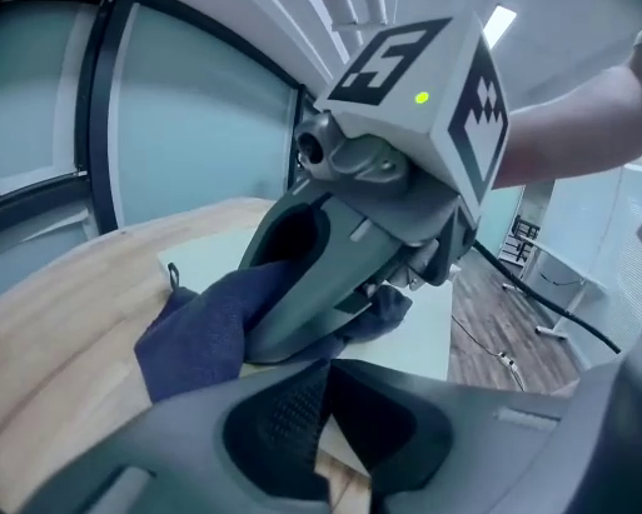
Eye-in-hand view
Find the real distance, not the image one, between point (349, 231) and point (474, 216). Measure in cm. 7.2 centimeters
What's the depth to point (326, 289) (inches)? 3.7 inches
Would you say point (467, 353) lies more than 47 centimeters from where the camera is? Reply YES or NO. YES
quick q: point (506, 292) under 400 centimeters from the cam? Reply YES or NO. YES
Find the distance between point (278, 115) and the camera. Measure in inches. 60.1 inches
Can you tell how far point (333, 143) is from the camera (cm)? 10.0 centimeters
